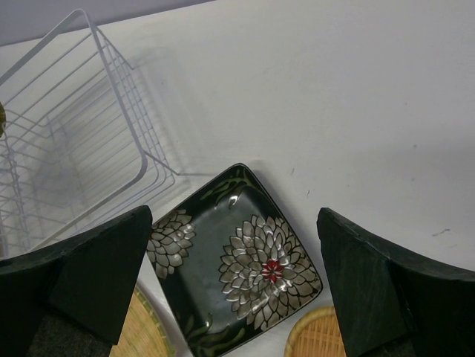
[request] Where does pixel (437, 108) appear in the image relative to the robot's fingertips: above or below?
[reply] above
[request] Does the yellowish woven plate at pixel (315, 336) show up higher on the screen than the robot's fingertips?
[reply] no
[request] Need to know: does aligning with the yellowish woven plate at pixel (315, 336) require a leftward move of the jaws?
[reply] no
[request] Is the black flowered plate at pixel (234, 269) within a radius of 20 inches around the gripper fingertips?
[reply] yes
